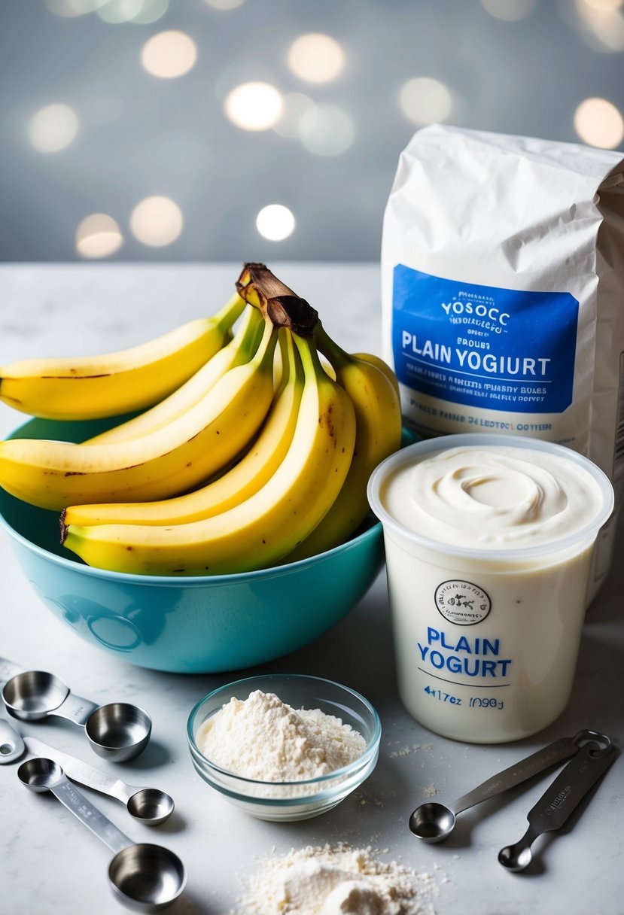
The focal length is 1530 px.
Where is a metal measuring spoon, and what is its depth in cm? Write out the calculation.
Pixel: (544, 758)
Edges: (412, 831), (603, 734)
Apparent span = sqrt((603 - 412)**2 + (831 - 734)**2) = 214 px
Real span ~ 9.6 cm
Depth = focal length * real span / apparent span = 1530 * 9.6 / 214 = 68.6 cm
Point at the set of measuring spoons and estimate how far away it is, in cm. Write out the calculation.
Pixel: (548, 805)
Edges: (421, 840), (618, 752)
Apparent span = sqrt((618 - 421)**2 + (840 - 752)**2) = 216 px
Real span ~ 9.7 cm
Depth = focal length * real span / apparent span = 1530 * 9.7 / 216 = 68.7 cm
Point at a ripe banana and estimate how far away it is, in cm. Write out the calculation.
Pixel: (253, 516)
Edges: (107, 568), (354, 428)
Apparent span = sqrt((354 - 107)**2 + (568 - 428)**2) = 284 px
Real span ~ 13.4 cm
Depth = focal length * real span / apparent span = 1530 * 13.4 / 284 = 72.2 cm
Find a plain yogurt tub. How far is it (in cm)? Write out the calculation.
Pixel: (488, 577)
Edges: (483, 742), (491, 437)
Apparent span = sqrt((491 - 483)**2 + (742 - 437)**2) = 305 px
Real span ~ 14.2 cm
Depth = focal length * real span / apparent span = 1530 * 14.2 / 305 = 71.2 cm
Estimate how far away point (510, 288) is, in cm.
78.1
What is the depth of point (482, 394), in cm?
80.7
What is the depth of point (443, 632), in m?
0.705
